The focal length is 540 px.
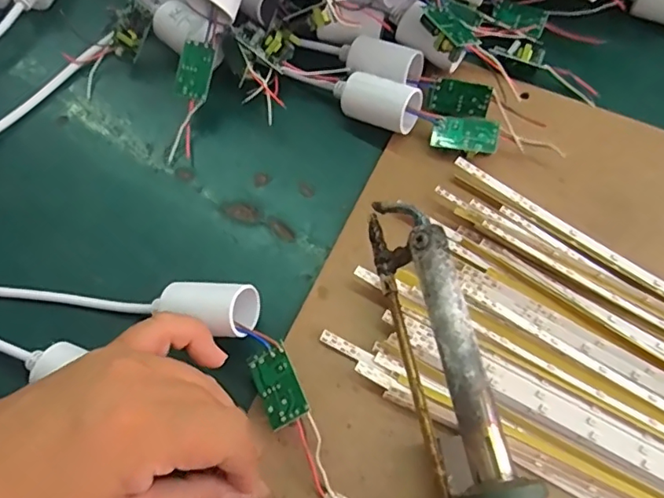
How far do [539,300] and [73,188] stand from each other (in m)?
0.276

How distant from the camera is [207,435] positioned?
194mm

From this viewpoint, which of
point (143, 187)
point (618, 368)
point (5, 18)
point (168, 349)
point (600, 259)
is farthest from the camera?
point (5, 18)

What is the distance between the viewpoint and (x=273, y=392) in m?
0.258

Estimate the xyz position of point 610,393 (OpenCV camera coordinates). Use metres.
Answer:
(0.134, 0.069, 0.260)

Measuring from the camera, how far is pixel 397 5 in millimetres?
348

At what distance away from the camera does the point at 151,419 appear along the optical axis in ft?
0.623

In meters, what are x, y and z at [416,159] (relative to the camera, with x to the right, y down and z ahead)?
(0.052, -0.055, 0.331)

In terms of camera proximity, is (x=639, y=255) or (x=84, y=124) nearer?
(x=639, y=255)

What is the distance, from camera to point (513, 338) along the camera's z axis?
0.887 ft

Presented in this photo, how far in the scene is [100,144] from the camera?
341mm

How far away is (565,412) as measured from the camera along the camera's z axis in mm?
256

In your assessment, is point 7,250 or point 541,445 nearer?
point 541,445

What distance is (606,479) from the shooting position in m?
0.250

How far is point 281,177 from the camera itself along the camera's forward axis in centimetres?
33.2

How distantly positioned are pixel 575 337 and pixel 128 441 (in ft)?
0.698

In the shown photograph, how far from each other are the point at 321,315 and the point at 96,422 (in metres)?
0.132

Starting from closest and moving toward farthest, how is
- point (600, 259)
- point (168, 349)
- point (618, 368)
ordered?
point (168, 349)
point (618, 368)
point (600, 259)

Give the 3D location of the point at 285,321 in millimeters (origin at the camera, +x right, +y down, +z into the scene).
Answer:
(-25, 39, 291)

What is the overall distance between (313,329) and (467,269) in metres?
0.088

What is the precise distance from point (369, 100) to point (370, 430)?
0.608ft

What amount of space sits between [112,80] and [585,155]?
314mm
